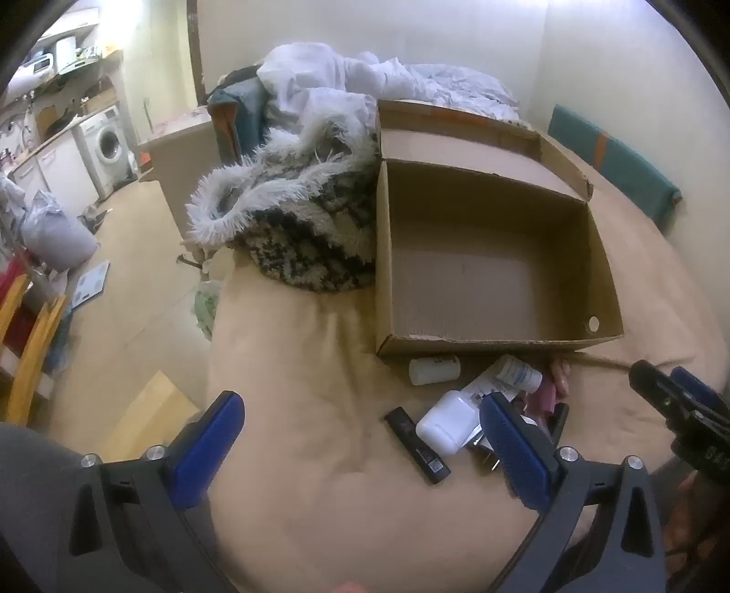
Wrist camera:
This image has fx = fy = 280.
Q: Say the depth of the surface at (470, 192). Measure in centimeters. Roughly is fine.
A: 29 cm.
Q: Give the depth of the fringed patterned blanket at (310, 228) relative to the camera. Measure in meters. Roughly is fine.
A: 0.31 m.
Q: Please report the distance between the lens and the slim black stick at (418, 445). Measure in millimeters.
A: 222 mm.
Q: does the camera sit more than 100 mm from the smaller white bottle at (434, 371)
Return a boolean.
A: True
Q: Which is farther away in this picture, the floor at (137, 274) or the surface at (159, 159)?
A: The floor at (137, 274).
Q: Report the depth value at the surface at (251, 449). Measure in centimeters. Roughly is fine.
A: 22 cm.
